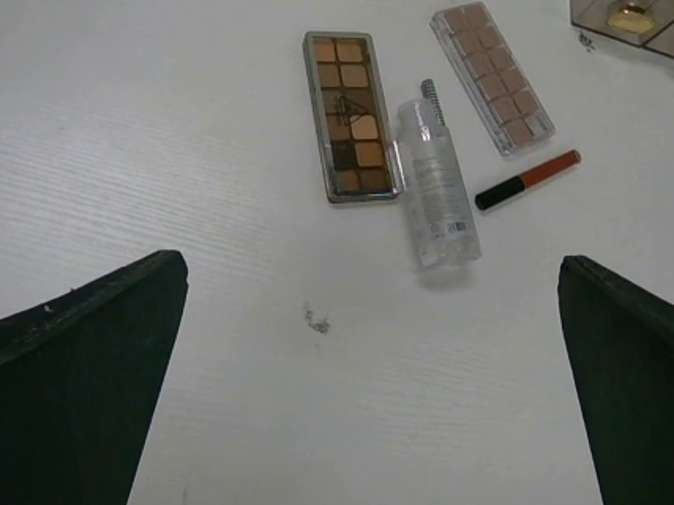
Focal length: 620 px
**Question:** What is the projected distance from the fingertips to the brown eyeshadow palettes at pixel (x=351, y=114) along the approach direction?
**Answer:** Roughly 9.5 inches ahead of the tips.

**Question:** Could you tell me how far to the left or right the brown eyeshadow palettes at pixel (x=351, y=114) is from the fingers?
**Answer:** Close to 1.0 inches left.

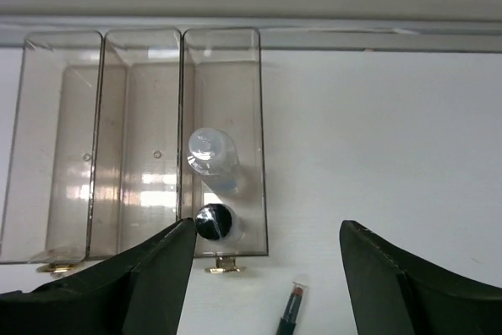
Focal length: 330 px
**Question:** What is the projected distance from the fingertips to the black-capped vial at pixel (x=214, y=222) along the approach direction?
**Answer:** Roughly 2.5 inches ahead of the tips.

**Question:** Could you tell me how far to the left or right the black-capped vial at pixel (x=214, y=222) is from the fingers?
**Answer:** Close to 1.6 inches left.

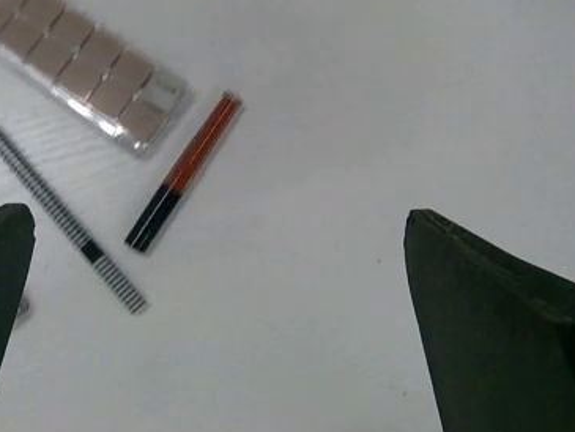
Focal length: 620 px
**Question:** What is the projected distance from the fingertips to the long brown palette at pixel (x=74, y=59) along the approach direction?
**Answer:** Roughly 7.0 inches ahead of the tips.

**Question:** Could you tell me how far to the left or right the striped pencil at pixel (x=63, y=218) is from the fingers?
**Answer:** Close to 3.5 inches left.

